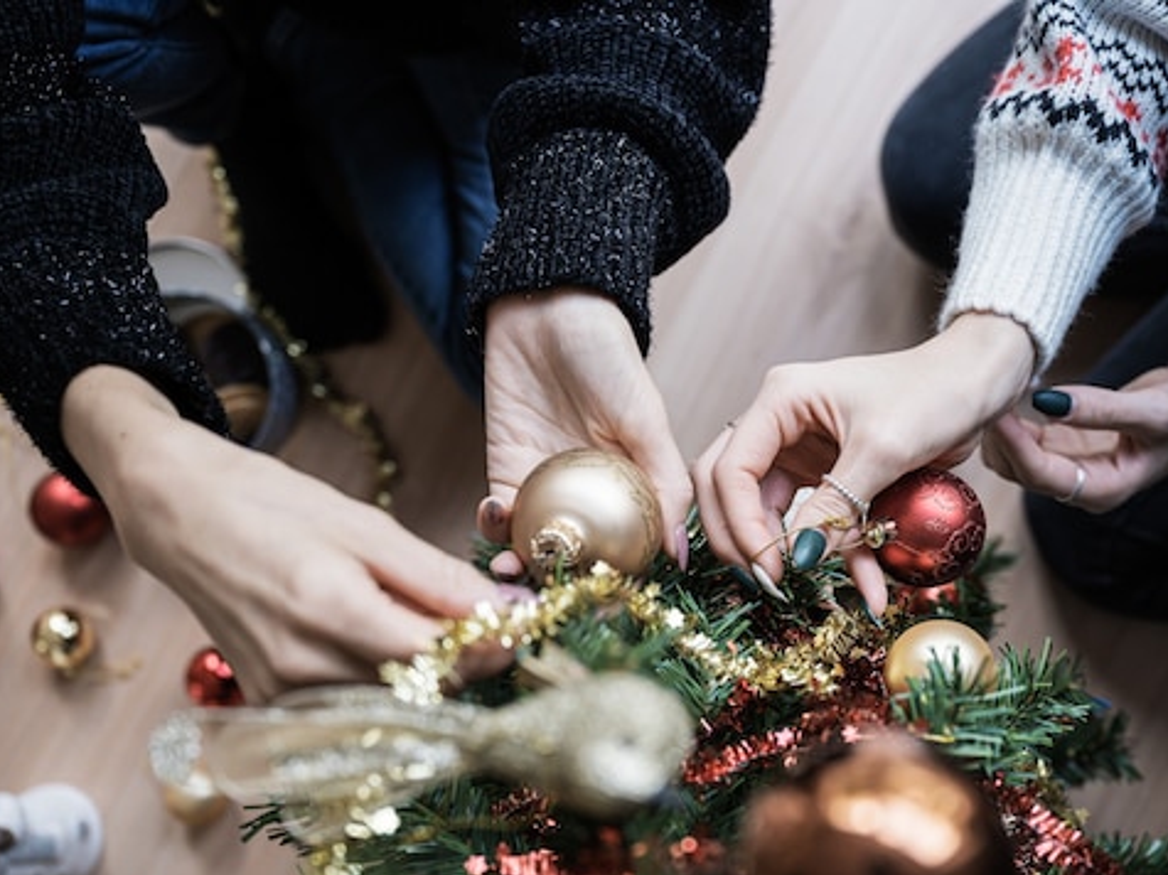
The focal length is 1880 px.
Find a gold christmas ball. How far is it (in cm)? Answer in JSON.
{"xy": [586, 514], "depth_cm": 74.5}
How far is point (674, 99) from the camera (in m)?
0.917
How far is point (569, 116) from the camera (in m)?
0.900
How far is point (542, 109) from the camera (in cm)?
90.1
